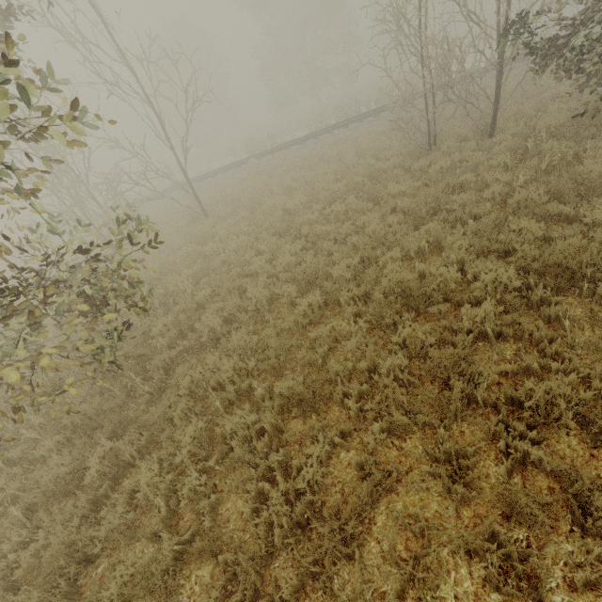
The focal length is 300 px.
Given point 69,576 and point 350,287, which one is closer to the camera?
point 69,576

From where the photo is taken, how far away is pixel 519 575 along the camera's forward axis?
2.53m

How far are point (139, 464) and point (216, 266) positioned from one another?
6.13 meters

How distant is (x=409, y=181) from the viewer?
9.27m

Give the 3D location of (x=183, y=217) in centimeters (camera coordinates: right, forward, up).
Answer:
(-626, 1608, 445)

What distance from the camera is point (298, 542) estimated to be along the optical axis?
3.32 meters

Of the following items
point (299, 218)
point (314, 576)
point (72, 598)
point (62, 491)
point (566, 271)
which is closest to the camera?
point (314, 576)

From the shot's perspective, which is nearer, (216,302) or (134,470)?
(134,470)

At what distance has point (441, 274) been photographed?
5.59 meters

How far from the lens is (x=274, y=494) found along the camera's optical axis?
3469 millimetres

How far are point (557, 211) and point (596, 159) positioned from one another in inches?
92.1

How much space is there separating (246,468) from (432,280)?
4.26 metres

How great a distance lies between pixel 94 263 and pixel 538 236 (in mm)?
7680

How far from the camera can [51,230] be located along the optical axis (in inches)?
186

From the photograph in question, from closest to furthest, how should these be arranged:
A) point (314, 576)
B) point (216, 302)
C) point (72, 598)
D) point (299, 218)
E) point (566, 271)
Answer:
point (314, 576), point (72, 598), point (566, 271), point (216, 302), point (299, 218)

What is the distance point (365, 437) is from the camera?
366cm

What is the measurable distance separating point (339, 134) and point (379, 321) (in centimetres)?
1755

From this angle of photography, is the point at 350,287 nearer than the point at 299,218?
Yes

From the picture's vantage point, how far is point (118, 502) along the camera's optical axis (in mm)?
4242

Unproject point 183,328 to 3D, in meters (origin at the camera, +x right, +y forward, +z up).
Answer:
(-2.84, 7.30, -0.67)

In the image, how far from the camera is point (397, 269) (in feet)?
19.5

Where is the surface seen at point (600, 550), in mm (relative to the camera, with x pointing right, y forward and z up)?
(2292, 2303, -1911)
